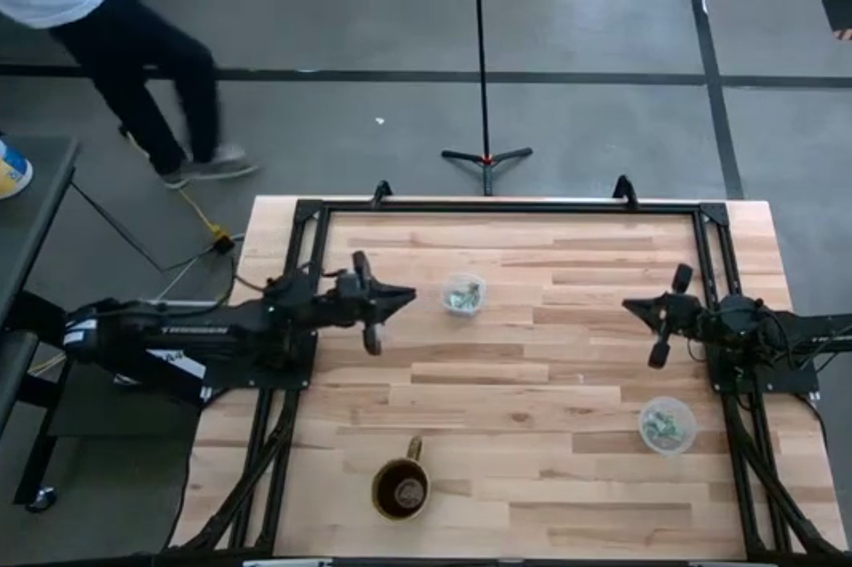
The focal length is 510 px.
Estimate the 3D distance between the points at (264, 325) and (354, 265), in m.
0.17
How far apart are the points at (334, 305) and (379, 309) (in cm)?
7.5
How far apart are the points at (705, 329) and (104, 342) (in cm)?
94.0
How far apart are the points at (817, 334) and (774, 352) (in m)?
0.07
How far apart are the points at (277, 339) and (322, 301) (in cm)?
9.8
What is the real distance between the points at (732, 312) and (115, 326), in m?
0.96
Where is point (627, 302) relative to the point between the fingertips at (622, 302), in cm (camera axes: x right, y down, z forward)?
0.7, 0.0, -0.7
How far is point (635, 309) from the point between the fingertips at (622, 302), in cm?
2.9
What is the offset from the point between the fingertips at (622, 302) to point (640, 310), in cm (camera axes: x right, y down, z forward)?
2.6, 1.4, -2.3
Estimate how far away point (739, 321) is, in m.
0.79
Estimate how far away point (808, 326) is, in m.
0.84
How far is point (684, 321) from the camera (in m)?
0.82
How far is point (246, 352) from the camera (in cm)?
90.2
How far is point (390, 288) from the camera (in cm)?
88.9
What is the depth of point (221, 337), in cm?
87.4
